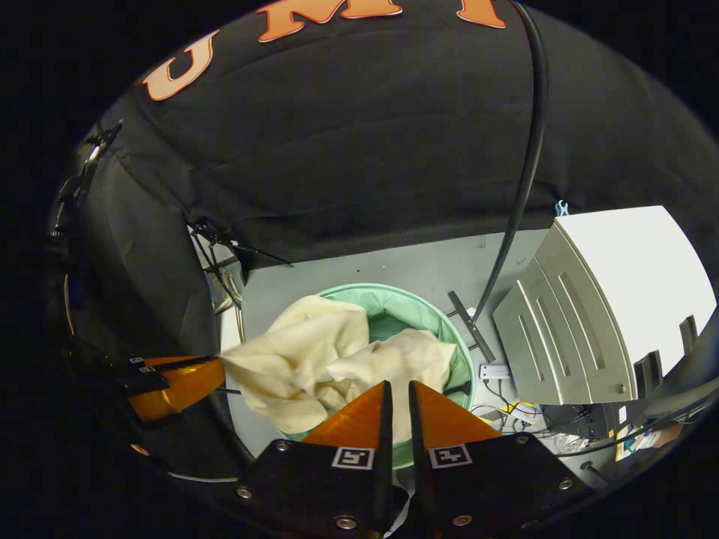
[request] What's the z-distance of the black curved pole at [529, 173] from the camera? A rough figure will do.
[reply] 10 inches
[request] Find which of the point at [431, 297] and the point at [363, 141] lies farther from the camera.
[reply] The point at [431, 297]
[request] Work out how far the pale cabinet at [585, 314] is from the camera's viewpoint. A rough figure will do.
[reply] 12 inches
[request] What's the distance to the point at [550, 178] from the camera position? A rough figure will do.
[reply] 27 inches
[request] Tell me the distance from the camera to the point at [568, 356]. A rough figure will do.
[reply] 14 inches
